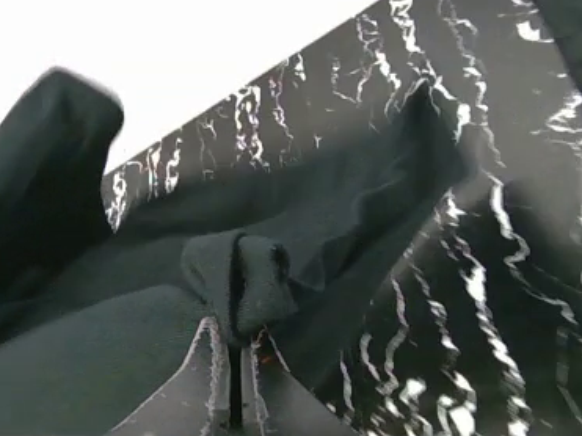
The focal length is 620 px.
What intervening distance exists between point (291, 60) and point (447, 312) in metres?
0.36

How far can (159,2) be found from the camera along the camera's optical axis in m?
0.64

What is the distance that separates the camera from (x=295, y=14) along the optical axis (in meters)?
0.69

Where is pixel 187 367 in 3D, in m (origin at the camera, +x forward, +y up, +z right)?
(0.109, -0.027, -0.019)

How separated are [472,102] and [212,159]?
32.2 centimetres

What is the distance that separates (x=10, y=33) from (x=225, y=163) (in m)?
0.27

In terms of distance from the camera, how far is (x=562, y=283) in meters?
0.48

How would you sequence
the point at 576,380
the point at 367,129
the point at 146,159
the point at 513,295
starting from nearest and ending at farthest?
the point at 576,380 < the point at 513,295 < the point at 367,129 < the point at 146,159

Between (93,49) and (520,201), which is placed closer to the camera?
(520,201)

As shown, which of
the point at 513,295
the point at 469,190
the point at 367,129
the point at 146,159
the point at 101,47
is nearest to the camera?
the point at 513,295

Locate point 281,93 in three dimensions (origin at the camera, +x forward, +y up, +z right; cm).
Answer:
(72.8, 14.5, -1.2)

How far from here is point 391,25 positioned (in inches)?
26.09

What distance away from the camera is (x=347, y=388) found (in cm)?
55.1

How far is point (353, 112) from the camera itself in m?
0.65

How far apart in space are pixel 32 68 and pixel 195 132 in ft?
0.70

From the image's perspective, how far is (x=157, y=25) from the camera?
0.67m

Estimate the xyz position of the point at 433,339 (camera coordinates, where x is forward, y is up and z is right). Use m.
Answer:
(0.520, -0.102, 0.119)

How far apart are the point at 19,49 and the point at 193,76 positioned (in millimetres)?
200

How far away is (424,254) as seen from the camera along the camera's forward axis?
1.809 feet

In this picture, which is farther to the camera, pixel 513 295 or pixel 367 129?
pixel 367 129

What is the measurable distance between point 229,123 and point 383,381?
1.253ft

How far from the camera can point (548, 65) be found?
54.5 centimetres

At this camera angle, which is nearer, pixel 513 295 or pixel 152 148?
pixel 513 295
